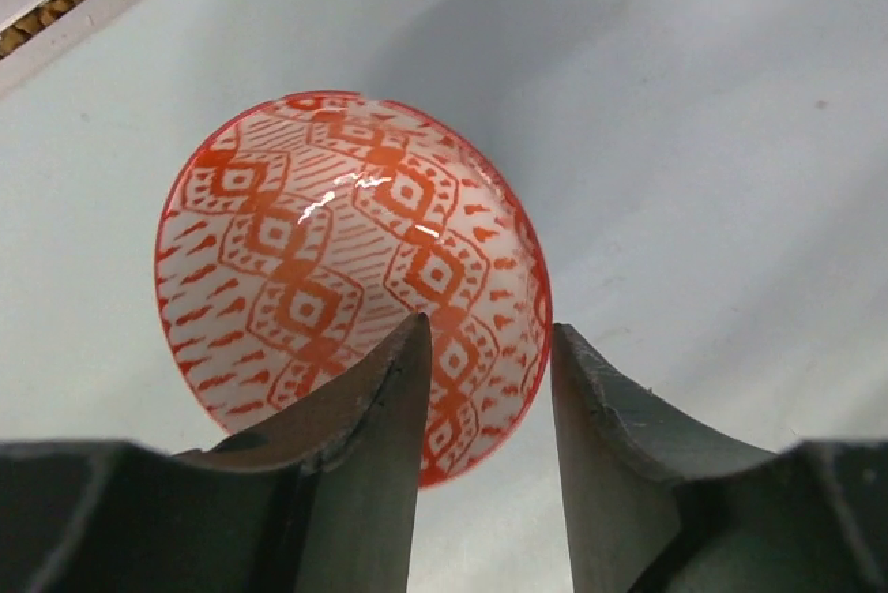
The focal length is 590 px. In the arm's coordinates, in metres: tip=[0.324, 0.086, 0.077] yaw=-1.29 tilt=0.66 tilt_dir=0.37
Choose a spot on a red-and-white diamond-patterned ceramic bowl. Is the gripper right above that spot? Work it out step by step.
Red-and-white diamond-patterned ceramic bowl: pixel (320, 252)
Spot straight below the gripper: (489, 325)
Offset right in the picture ~ -0.044 m
Offset up in the picture ~ 0.020 m
Picture right, in the arm's axes = (cos(yaw), sin(yaw)) = (cos(-1.29), sin(-1.29)) = (0.277, -0.961)
Picture up, in the arm's axes = (-sin(yaw), cos(yaw)) = (0.961, 0.277)
Move = offset right * picture right + offset up * picture up = -0.044 * (0.277, -0.961) + 0.020 * (0.961, 0.277) = (0.007, 0.048) m
Goal = tip + move = (0.324, 0.086) + (0.007, 0.048) = (0.331, 0.134) m
Length of the move = sqrt(0.007**2 + 0.048**2) = 0.049 m
Lined up (within 0.02 m)? 0.049 >= 0.02, so no
